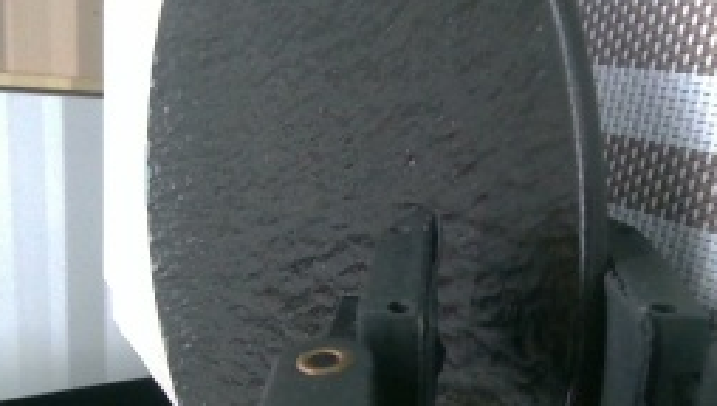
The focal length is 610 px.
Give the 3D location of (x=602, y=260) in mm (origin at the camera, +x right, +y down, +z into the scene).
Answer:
(31, 7, 75)

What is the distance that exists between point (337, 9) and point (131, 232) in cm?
26.8

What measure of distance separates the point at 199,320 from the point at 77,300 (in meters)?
1.316

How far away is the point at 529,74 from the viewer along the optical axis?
8.3 centimetres

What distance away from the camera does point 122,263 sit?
396 mm

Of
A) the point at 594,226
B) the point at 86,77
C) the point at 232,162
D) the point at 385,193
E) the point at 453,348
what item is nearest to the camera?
the point at 594,226

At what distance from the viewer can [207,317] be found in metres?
0.221

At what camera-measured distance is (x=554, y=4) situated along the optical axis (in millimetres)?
74

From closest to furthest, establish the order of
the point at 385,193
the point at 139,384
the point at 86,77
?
the point at 385,193, the point at 139,384, the point at 86,77

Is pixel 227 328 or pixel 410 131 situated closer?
pixel 410 131

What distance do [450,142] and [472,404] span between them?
0.043m

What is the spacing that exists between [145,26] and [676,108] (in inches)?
11.58

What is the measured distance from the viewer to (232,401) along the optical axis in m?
0.206

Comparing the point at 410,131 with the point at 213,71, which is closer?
the point at 410,131

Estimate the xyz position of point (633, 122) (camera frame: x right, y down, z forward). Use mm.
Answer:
(45, -13, 96)

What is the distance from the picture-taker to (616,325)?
0.070 meters

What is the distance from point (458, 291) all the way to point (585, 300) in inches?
1.10

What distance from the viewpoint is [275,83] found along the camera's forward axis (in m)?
0.182

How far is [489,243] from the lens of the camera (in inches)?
3.65

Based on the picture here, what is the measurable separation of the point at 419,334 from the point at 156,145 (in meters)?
0.192

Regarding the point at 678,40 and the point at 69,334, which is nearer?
the point at 678,40

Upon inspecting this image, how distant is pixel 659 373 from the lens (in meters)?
0.064

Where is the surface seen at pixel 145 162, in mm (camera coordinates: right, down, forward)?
(-80, -15, 249)
